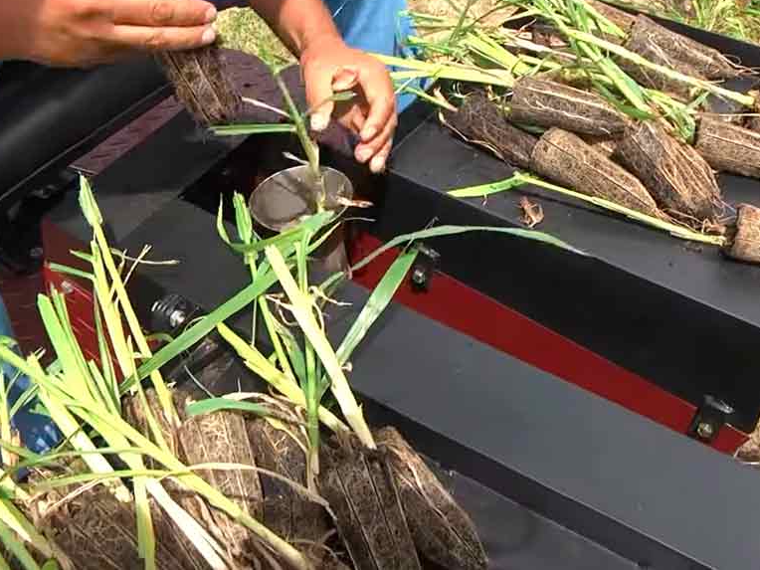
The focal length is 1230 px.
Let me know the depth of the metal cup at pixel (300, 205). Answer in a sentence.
It's about 929 millimeters away.
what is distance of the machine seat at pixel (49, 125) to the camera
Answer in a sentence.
Its depth is about 1030 millimeters.
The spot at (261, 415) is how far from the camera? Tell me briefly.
Close to 784 millimeters.
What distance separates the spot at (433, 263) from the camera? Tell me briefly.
Roughly 986 millimeters from the viewpoint.
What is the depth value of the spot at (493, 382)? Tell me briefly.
Roughly 799 millimeters from the viewpoint.
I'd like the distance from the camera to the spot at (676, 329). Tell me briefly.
Roughly 891 millimeters from the viewpoint.
